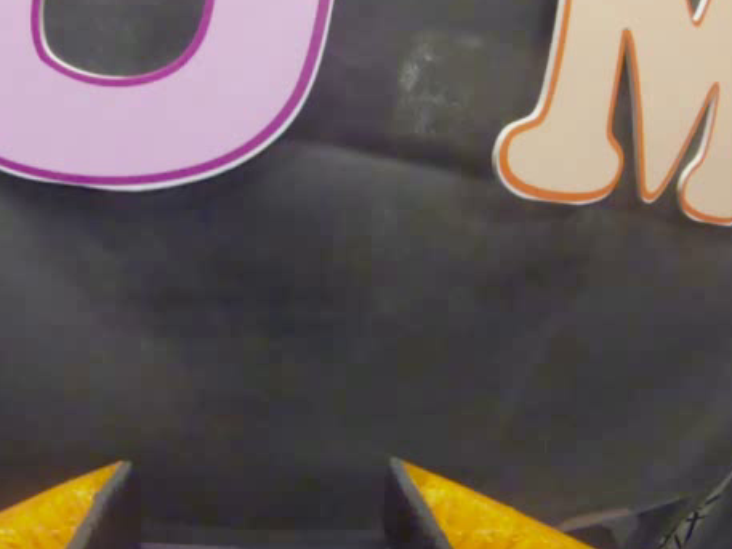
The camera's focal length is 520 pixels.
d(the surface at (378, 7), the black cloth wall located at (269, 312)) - 224 millimetres.
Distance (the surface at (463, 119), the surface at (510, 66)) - 47 millimetres.
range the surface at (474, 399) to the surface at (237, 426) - 182 millimetres.
